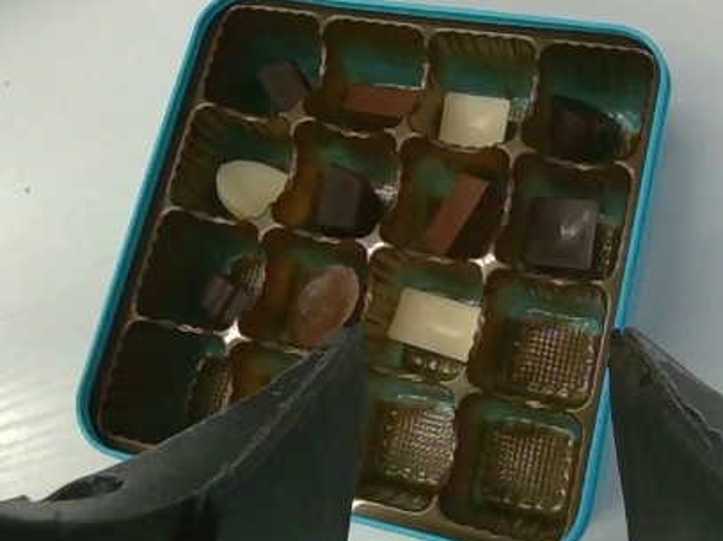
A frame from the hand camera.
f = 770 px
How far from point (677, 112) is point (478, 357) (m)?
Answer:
Between point (478, 357) and point (677, 112), the distance is 0.133 m.
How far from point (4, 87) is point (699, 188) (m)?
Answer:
Between point (699, 188) and point (4, 87), the distance is 0.338 m.
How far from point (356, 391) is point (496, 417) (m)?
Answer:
Between point (496, 417) and point (356, 391), the distance is 0.160 m.
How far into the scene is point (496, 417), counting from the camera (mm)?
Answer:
From the lens, point (496, 417) is about 285 mm away.
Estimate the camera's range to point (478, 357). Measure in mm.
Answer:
Point (478, 357) lies at roughly 269 mm from the camera.
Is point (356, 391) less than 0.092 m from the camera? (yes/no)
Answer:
No
